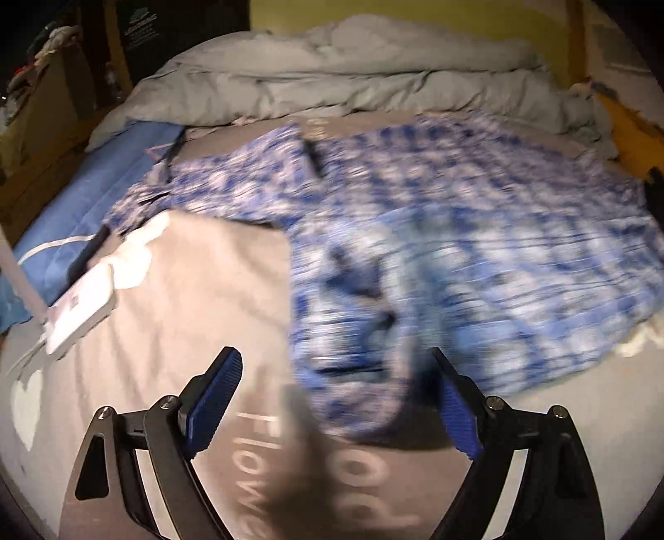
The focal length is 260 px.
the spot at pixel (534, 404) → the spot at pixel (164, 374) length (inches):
9.3
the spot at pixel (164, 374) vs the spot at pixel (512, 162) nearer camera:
spot at pixel (164, 374)
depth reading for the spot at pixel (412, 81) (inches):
17.2
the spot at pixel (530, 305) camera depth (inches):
5.1
